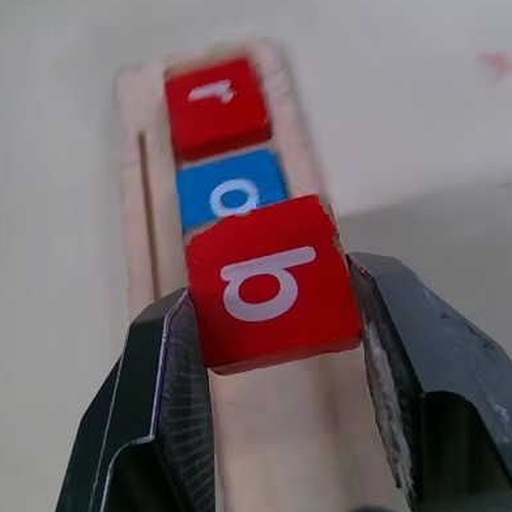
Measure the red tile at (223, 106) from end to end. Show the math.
True span ≈ 3.0 cm
Endpoints: (170, 121), (262, 96)
Span in the image = √((262 - 170)² + (121 - 96)²) = 95 px
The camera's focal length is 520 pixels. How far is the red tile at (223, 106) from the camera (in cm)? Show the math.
Distance = focal length · true span / span in the image = 520 · 3.0 / 95 = 16.4 cm
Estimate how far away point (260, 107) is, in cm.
16.0
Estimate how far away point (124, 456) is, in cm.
6.2
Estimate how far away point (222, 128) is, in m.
0.157
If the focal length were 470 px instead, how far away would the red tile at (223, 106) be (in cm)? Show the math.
Distance = focal length · true span / span in the image = 470 · 3.0 / 95 = 14.8 cm
